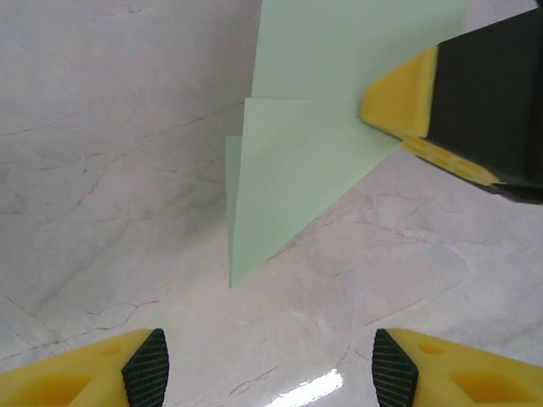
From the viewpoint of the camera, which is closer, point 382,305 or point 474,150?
point 474,150

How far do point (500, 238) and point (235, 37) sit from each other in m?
0.28

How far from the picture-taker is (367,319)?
10.65 inches

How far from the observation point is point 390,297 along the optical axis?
0.28m

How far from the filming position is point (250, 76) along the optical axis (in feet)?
0.90

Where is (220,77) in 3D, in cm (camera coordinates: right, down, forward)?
(-3.4, -8.5, 26.4)

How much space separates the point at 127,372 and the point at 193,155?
186 millimetres

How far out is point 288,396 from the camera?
23.5 centimetres

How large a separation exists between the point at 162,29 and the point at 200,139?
78 millimetres

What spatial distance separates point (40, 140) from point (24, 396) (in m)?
0.18

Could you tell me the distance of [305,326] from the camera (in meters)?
0.25

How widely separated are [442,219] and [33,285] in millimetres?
289

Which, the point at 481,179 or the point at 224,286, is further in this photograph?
the point at 224,286

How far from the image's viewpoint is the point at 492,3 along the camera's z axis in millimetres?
423

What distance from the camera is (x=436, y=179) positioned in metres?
0.33

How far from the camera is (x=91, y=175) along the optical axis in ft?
0.71

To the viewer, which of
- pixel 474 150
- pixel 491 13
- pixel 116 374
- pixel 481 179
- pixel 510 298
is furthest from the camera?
pixel 491 13

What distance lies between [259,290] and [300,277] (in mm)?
30

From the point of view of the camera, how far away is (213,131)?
25.3 cm

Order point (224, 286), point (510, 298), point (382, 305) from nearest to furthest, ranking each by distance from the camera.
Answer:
point (224, 286) → point (382, 305) → point (510, 298)

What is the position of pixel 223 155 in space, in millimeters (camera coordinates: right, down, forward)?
(-31, -31, 252)

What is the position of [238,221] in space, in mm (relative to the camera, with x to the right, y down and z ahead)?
(-15, 8, 179)

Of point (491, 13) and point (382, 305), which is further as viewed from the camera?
point (491, 13)
